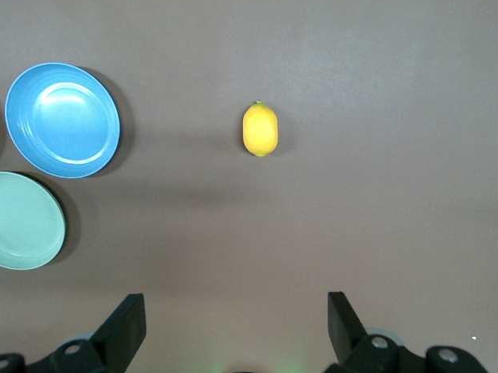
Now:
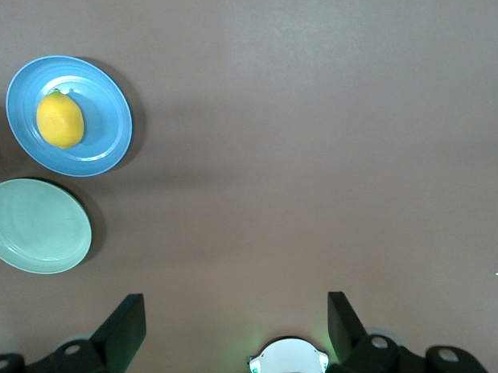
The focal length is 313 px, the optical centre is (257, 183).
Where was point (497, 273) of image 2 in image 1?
[474, 337]
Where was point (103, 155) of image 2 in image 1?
[88, 160]
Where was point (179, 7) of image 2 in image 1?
[180, 34]
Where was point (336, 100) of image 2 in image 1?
[319, 137]
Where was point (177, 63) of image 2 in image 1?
[171, 84]
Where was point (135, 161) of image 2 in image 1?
[118, 171]
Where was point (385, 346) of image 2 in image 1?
on the gripper
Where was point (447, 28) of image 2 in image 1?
[431, 83]
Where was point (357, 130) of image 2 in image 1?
[337, 169]
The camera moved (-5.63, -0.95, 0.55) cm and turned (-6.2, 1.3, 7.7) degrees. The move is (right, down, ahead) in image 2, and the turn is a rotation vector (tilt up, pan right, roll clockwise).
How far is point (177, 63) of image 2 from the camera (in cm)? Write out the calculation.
In image 1: (171, 84)
Lens distortion: small
Corrected for the turn = (171, 84) rotated by (6.2, -1.3, -7.7) degrees = (144, 58)
Shift in x = 144 - 177 = -33 px
Pixels from centre = 144 - 257 = -113 px
Depth = (focal length * move right - pixels from centre * move ahead) / shift = (313 * (-5.63) - (-113) * 0.55) / (-33) = (-1762.19 - (-62.15)) / (-33) = -1700.04 / (-33) = 51.5 cm
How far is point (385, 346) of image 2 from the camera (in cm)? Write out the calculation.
In image 1: it moves with the camera, so can't triangulate
Depth by eye ~ 10.1 cm
